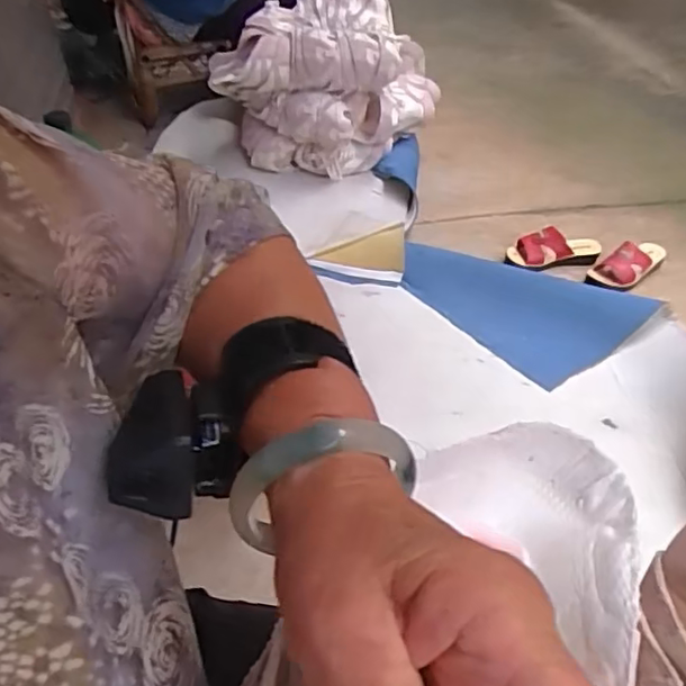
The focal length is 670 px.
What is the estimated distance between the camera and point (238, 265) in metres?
0.30

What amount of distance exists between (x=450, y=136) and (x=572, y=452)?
176.9cm

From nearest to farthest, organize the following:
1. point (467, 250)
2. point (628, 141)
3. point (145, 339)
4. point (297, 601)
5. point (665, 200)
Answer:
point (297, 601) → point (145, 339) → point (467, 250) → point (665, 200) → point (628, 141)

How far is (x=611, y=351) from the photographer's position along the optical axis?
4.323ft

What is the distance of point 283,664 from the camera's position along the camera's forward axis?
0.30 meters

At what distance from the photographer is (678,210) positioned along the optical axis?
1.75 m

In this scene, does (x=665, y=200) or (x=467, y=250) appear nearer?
(x=467, y=250)

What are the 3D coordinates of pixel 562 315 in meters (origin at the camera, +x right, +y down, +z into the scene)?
(0.456, -0.057, 1.385)

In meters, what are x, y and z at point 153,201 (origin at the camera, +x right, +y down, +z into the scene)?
(-0.081, -0.060, 0.285)

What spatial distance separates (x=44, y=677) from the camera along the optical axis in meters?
0.21

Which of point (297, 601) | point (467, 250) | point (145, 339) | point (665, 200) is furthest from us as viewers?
point (665, 200)

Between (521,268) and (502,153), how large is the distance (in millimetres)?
574

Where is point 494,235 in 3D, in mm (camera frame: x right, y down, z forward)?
(375, -266, 1654)

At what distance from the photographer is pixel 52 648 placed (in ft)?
0.69

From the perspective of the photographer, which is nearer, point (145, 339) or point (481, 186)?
point (145, 339)

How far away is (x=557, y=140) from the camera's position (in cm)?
200.4

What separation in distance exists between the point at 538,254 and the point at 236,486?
1.39 m

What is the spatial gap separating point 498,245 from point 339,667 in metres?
1.53

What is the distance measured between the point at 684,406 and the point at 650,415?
0.201ft

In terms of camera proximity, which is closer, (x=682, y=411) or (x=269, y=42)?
(x=682, y=411)

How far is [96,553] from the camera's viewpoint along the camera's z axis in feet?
0.83

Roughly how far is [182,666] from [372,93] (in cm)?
163.4

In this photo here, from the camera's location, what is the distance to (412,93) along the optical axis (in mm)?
1820
